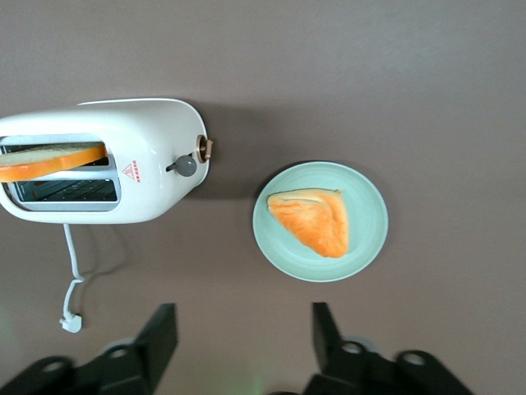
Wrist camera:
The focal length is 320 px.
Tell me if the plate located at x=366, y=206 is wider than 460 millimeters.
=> no
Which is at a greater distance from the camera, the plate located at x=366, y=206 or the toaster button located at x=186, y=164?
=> The plate is more distant.
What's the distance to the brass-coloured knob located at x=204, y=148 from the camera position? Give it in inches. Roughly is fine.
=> It's about 17 inches away.
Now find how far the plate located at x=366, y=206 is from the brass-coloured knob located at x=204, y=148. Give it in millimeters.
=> Best guess: 251 millimeters.
